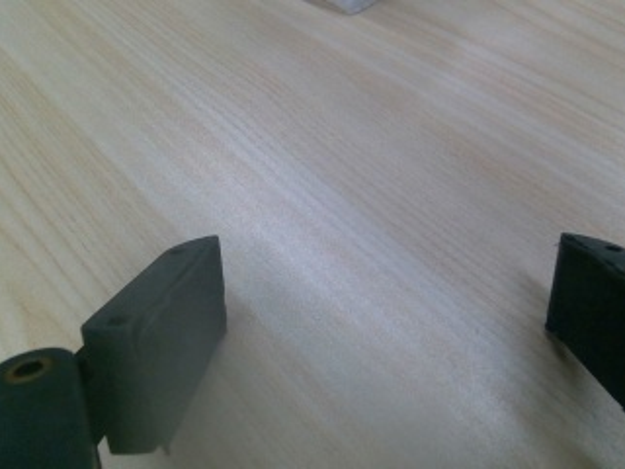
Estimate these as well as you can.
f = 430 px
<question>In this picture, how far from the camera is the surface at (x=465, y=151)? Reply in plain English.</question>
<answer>That's 12.3cm.</answer>
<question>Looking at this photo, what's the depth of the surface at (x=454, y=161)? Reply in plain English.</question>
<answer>About 12.2cm.</answer>
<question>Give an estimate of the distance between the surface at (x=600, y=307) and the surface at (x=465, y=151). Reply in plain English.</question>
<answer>Best guess: 6.5cm.</answer>
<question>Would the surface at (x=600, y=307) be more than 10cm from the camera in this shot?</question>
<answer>nope</answer>
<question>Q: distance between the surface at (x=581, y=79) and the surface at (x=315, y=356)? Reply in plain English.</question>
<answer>Roughly 12.4cm in a straight line.</answer>
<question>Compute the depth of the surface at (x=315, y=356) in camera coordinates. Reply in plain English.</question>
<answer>Roughly 9.9cm.</answer>
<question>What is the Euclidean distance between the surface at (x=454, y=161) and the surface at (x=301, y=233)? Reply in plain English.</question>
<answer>Estimated: 5.0cm.</answer>
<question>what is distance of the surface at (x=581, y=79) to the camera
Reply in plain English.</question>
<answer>Maybe 13.3cm.</answer>
